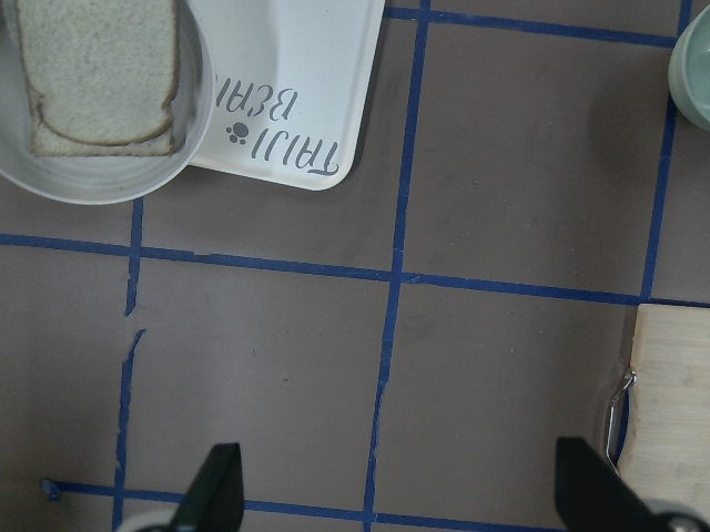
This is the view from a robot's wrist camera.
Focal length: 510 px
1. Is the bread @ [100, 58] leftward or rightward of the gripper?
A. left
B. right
A
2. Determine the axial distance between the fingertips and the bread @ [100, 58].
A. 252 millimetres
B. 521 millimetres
A
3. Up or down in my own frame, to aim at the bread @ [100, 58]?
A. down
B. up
B
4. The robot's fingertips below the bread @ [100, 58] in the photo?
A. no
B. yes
B
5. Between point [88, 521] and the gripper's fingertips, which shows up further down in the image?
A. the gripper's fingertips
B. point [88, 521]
B
